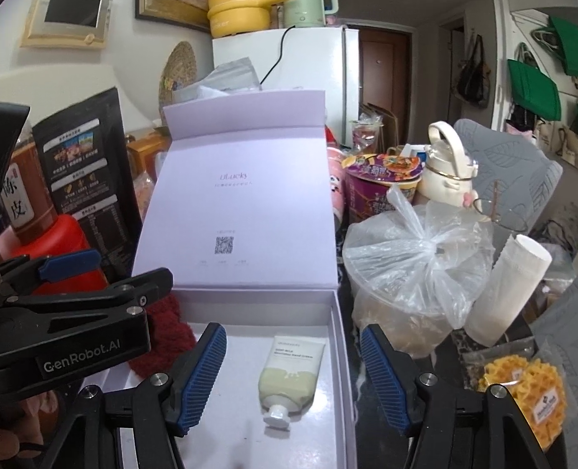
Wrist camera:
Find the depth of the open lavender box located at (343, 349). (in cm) 18.1 centimeters
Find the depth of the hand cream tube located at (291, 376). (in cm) 19.6 centimeters
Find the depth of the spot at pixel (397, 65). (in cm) 285.2 centimeters
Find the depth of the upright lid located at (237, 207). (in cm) 27.9 centimeters
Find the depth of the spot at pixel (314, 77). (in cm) 76.7 centimeters
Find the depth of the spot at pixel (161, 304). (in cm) 19.9 centimeters
